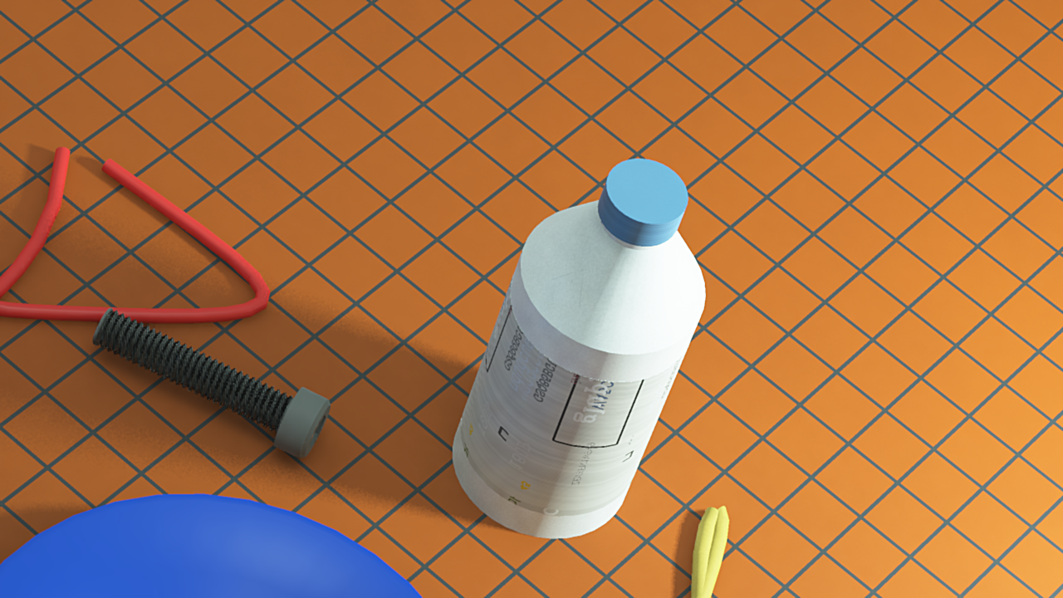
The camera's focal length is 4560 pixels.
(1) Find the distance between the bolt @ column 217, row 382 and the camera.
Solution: 1.71 meters
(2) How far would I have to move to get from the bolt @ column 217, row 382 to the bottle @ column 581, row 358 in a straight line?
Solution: 0.15 meters
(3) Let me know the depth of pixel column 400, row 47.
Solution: 1.86 meters
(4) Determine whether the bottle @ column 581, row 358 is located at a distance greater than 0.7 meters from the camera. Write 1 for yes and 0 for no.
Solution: 1
